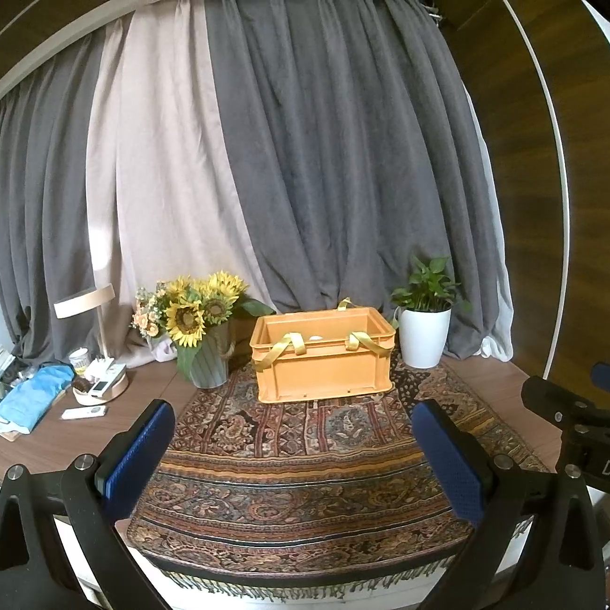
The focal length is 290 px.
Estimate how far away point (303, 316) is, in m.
0.724
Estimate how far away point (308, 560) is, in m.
0.263
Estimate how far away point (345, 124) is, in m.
0.588
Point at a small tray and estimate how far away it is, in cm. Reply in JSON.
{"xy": [99, 399], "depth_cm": 60.2}
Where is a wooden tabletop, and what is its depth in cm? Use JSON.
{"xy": [62, 437], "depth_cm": 47.8}
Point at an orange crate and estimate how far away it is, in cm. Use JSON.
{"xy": [322, 359], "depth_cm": 57.5}
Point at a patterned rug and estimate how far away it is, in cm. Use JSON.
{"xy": [296, 469], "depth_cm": 42.3}
